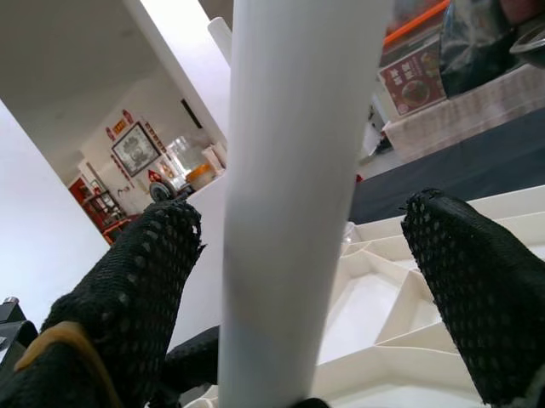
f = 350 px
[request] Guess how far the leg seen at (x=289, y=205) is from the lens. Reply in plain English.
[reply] Along the camera's viewing axis, the leg seen at (x=289, y=205) is 3.1 inches out.
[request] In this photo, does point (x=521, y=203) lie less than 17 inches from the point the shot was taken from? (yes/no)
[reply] Yes
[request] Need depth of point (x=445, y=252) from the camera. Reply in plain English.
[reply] Along the camera's viewing axis, point (x=445, y=252) is 3.1 inches out.
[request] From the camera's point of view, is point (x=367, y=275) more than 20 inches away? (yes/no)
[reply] No
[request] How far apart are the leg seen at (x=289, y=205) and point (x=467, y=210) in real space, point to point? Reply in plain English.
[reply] The distance separating the leg seen at (x=289, y=205) and point (x=467, y=210) is roughly 1.6 inches.
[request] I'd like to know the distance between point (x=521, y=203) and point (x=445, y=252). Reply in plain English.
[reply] Measured point to point, point (x=521, y=203) and point (x=445, y=252) are 12.8 inches apart.
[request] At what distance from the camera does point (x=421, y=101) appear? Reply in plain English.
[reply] Point (x=421, y=101) lies at roughly 41.1 inches from the camera.
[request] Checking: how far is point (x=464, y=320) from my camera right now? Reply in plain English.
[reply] The distance from the camera to point (x=464, y=320) is 2.9 inches.
